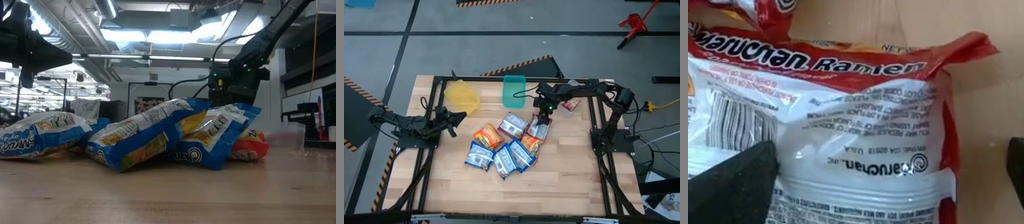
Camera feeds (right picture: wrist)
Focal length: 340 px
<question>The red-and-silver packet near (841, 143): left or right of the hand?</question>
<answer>Left</answer>
